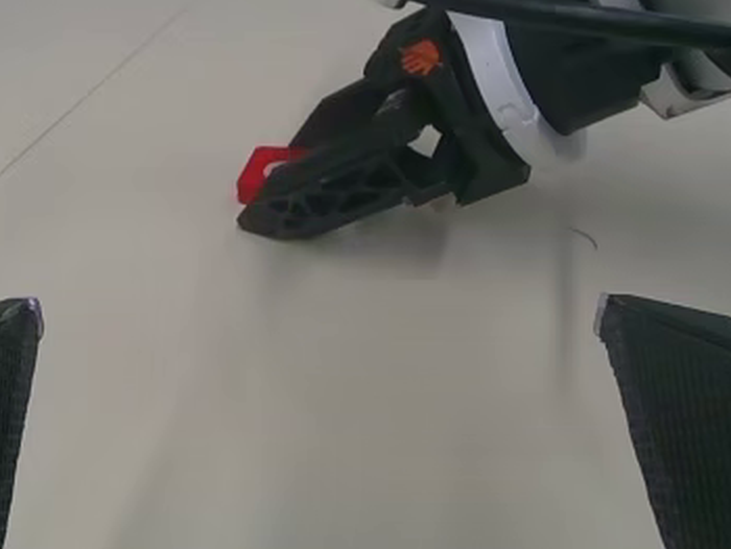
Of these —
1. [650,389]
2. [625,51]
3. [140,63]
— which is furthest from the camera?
[140,63]

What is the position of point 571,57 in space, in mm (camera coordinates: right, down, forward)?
(59, -63, 246)

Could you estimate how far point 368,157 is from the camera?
27.2 cm

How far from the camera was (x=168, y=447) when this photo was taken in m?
0.25

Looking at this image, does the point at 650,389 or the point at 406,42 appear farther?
the point at 406,42

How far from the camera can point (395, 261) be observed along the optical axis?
12.35 inches

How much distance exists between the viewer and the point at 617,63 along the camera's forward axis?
0.25m

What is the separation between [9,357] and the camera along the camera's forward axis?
0.292 ft

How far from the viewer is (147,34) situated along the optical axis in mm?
530

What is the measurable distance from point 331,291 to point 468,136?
0.251 ft

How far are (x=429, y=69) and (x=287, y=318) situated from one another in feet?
0.32

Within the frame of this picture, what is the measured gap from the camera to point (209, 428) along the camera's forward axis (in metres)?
0.25

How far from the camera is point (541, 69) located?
0.818 feet

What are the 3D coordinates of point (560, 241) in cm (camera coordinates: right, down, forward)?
(7.2, -1.3, 31.9)

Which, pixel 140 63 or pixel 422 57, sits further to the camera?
pixel 140 63

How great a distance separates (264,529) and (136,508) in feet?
0.12

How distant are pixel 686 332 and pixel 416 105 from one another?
0.18 m

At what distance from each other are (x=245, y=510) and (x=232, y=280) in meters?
0.10

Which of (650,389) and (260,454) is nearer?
(650,389)

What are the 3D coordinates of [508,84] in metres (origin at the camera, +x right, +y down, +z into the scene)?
(0.042, -0.056, 0.248)

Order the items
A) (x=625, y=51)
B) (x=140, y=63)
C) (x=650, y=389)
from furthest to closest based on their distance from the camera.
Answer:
(x=140, y=63) → (x=625, y=51) → (x=650, y=389)

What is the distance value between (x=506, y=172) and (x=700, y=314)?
184mm

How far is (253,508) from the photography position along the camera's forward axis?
0.760ft
